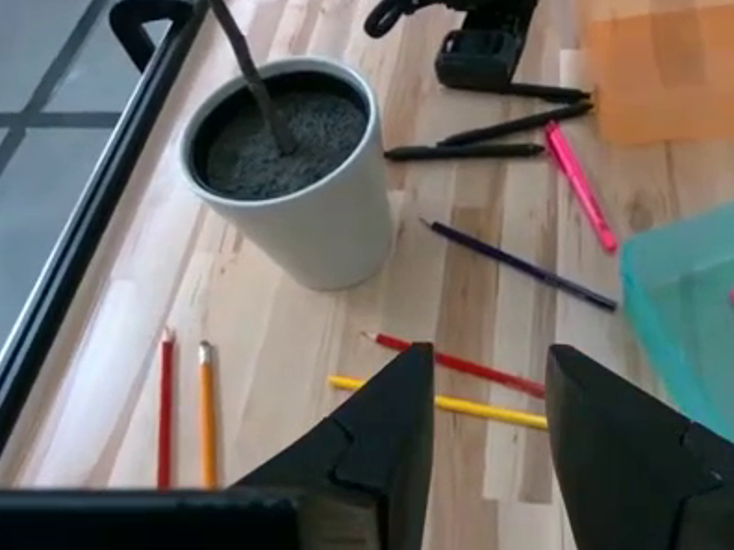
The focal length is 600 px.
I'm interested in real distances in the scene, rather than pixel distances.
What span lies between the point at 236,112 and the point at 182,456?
250mm

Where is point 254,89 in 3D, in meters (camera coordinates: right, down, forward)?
(-0.067, -0.113, 0.375)

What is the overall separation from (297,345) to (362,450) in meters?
0.41

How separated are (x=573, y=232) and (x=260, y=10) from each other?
46.8cm

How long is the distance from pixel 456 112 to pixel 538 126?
0.08 meters

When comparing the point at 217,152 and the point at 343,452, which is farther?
the point at 217,152

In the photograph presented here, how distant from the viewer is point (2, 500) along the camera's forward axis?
38mm

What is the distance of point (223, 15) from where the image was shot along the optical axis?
0.34 m

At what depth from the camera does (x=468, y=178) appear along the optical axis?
51.5 centimetres

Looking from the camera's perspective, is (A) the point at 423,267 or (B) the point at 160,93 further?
(B) the point at 160,93

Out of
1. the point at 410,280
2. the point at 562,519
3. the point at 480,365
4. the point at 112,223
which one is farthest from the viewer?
the point at 112,223

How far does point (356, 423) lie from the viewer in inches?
2.89

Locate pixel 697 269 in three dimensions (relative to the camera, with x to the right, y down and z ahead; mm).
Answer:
(245, -4, 417)

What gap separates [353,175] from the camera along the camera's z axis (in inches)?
15.02

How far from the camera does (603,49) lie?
55.4 cm

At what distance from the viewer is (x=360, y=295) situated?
48.3 cm

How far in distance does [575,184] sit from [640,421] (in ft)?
1.44

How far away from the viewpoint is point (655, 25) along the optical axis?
556 millimetres

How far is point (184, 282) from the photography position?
532 millimetres

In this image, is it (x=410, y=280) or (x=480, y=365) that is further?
(x=410, y=280)

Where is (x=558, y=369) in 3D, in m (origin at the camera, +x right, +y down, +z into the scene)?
(0.031, 0.015, 0.095)

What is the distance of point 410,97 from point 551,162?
160 mm

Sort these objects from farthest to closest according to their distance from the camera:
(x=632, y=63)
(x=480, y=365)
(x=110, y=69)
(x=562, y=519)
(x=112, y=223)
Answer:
(x=110, y=69) > (x=112, y=223) > (x=632, y=63) > (x=480, y=365) > (x=562, y=519)
